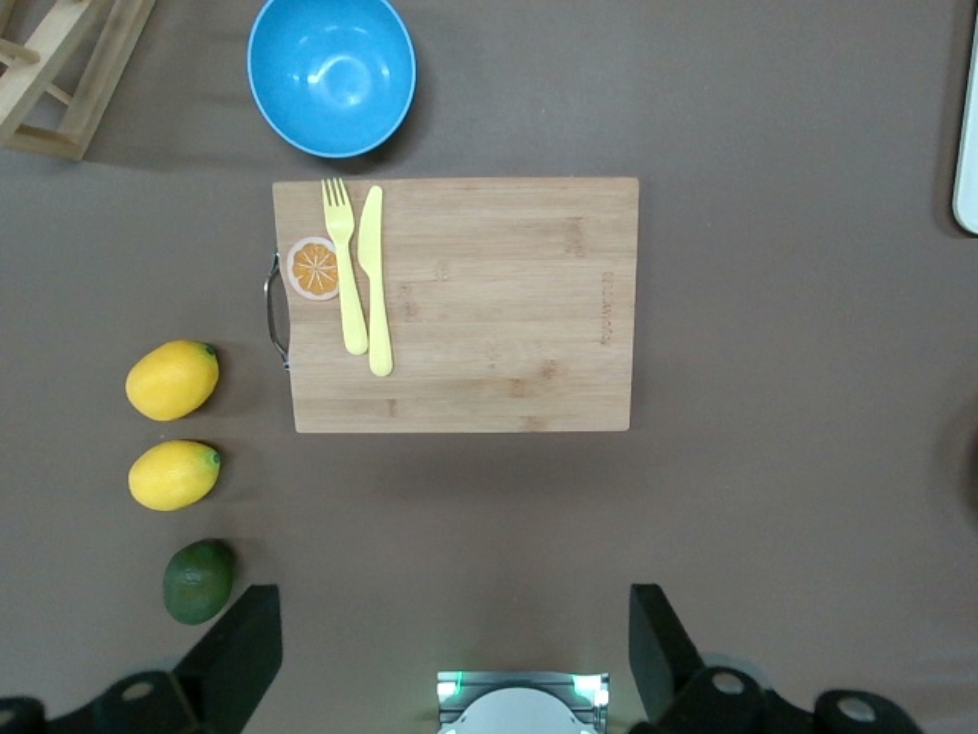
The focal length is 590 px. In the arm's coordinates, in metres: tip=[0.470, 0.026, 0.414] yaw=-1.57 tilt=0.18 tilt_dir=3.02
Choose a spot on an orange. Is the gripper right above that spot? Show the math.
Orange: pixel (310, 266)
Spot straight below the gripper: (492, 323)
Error right in the image ≈ -0.165 m
Error up in the image ≈ 0.057 m
Image right, in the arm's axes = (cos(yaw), sin(yaw)) = (cos(-1.57), sin(-1.57)) = (0.001, -1.000)
Image up, in the arm's axes = (-sin(yaw), cos(yaw)) = (1.000, 0.001)
Move = error right × image right + error up × image up = -0.165 × (0.001, -1.000) + 0.057 × (1.000, 0.001) = (0.057, 0.165) m
New position = tip + move = (0.470, 0.026) + (0.057, 0.165) = (0.527, 0.191) m
Distance to move = √(0.057² + 0.165²) = 0.175 m
Lined up (within 0.02 m)? 0.175 ≥ 0.02, so no
